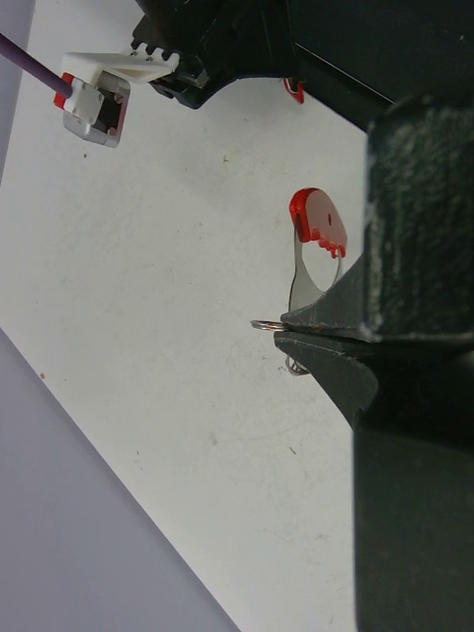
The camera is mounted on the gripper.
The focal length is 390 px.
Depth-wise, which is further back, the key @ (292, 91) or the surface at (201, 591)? The farther one is the surface at (201, 591).
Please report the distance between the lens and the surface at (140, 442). The camera is 67.3 cm from the surface at (140, 442).
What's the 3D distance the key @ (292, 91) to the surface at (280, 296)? I'd say 22.0 cm.
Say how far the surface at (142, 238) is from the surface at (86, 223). 12.5 cm
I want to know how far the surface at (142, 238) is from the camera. Depth: 56.5 cm.
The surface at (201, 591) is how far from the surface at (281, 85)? Roughly 77.6 cm.
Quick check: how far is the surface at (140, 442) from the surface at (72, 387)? Somewhere around 18.6 cm.
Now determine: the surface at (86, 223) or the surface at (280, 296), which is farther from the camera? The surface at (86, 223).
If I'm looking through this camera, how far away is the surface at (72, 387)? I'd say 74.5 cm.
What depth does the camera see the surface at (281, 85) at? That's 41.1 cm.
